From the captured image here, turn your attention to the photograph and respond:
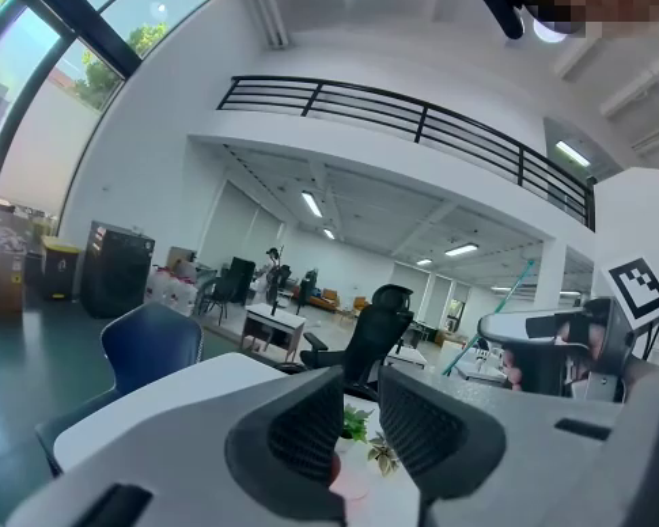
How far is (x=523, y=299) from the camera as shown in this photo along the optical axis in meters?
3.779

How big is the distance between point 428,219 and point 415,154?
4.642 feet

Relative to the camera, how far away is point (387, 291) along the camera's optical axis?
3.901 feet

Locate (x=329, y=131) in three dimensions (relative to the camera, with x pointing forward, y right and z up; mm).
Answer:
(2121, -30, 1510)

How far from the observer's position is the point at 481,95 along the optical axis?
6.730 feet

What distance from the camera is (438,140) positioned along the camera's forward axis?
2108mm

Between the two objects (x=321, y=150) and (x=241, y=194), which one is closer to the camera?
(x=321, y=150)

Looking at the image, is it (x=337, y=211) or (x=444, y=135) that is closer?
(x=444, y=135)

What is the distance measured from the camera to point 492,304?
4125 mm

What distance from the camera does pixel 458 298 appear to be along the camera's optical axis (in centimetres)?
432.9

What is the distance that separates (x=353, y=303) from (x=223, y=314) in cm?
291.7

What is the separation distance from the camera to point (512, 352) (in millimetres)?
145

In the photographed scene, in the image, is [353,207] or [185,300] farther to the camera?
[353,207]

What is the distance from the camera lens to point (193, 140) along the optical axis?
2.589 metres

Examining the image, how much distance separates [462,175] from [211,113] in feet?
11.305

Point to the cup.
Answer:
(347,474)

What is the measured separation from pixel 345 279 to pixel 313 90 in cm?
385.9

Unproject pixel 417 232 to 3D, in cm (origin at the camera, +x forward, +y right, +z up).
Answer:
(392.0, 179.3, 63.9)
